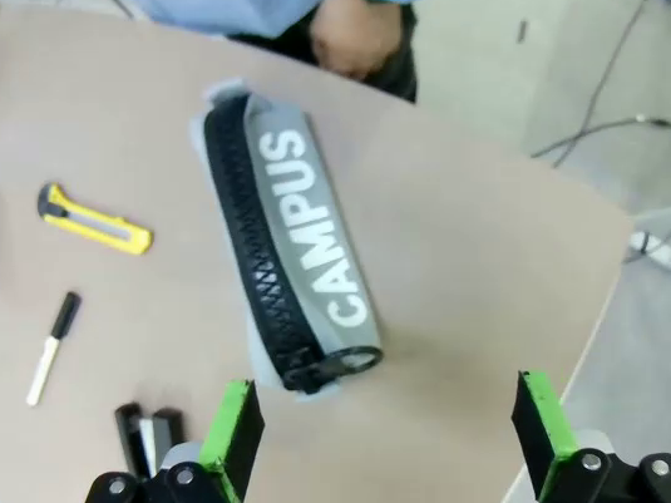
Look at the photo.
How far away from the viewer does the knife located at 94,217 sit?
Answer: 37.8 centimetres
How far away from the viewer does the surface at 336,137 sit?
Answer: 35.6 centimetres
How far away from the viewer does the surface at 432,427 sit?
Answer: 33.3 centimetres
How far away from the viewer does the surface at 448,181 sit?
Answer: 34.2 centimetres
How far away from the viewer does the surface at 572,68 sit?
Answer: 118.1 centimetres
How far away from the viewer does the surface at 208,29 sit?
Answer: 40.6 centimetres
